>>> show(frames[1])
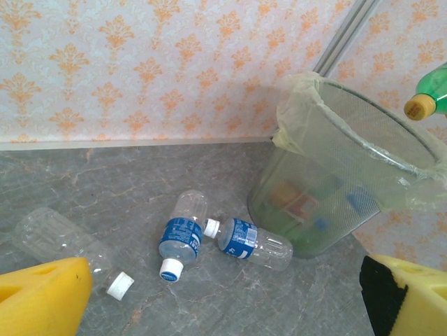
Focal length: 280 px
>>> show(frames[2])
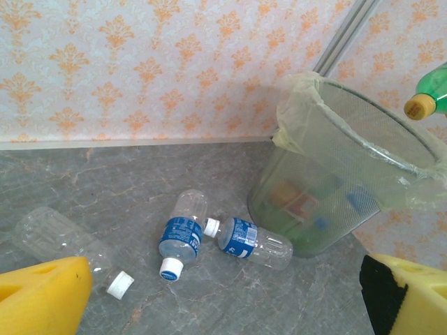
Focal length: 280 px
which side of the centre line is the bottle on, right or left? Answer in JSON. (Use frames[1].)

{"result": "left"}

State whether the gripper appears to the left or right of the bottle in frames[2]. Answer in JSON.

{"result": "right"}

